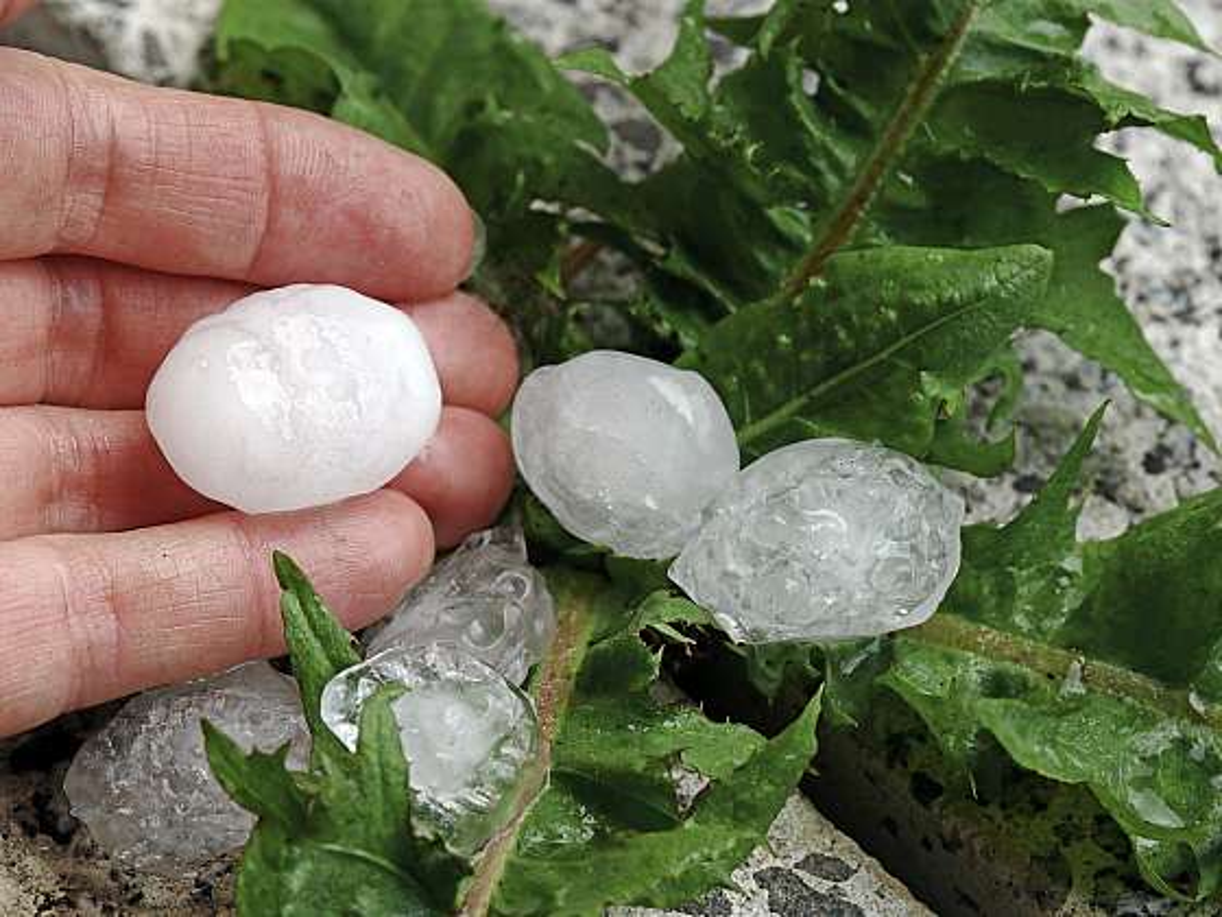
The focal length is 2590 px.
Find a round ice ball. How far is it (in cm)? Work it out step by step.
Position in the image: (295, 398)
Edge pixels: (149, 424), (435, 374)
Apparent size = sqrt((435 - 149)^2 + (424 - 374)^2) = 290 px
Actual size: about 3.1 cm
Depth = focal length * actual size / apparent size = 2590 * 3.1 / 290 = 27.7 cm
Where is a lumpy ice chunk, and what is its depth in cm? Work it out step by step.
Position in the image: (825, 544)
Edge pixels: (671, 575), (961, 520)
Apparent size = sqrt((961 - 671)^2 + (575 - 520)^2) = 295 px
Actual size: about 3.2 cm
Depth = focal length * actual size / apparent size = 2590 * 3.2 / 295 = 28.1 cm
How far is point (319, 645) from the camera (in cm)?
25.4
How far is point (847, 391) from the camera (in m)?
0.288
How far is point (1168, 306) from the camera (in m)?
0.335
